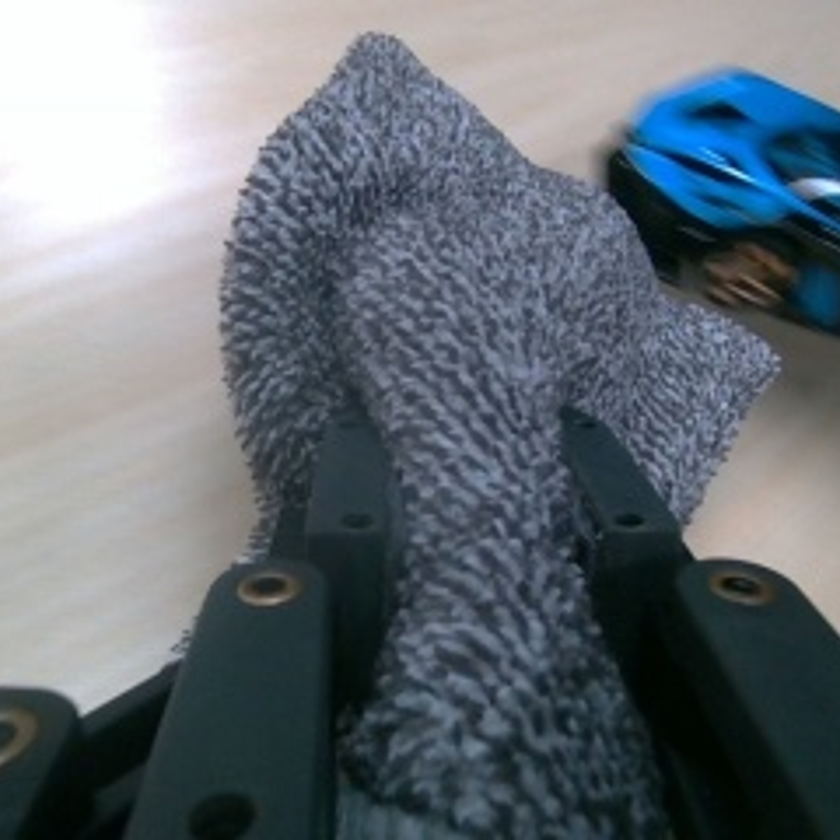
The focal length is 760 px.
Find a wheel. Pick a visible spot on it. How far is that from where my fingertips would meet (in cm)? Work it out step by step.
Where the fingertips would meet: at (453, 470), depth ≈ 11.4 cm
Wheel: at (747, 271), depth ≈ 17.0 cm
Ahead = object depth - fingertip depth = 17.0 - 11.4 = 5.6 cm
Right of the fingertips ≈ 7.1 cm
Down from the fingertips ≈ -4.1 cm
Straight-line distance = √(ahead² + right² + down²) = √(5.6² + 7.1² + (-4.1)²) = 9.9 cm
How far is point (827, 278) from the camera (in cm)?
16.8
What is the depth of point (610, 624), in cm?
7.6
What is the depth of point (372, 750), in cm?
6.7
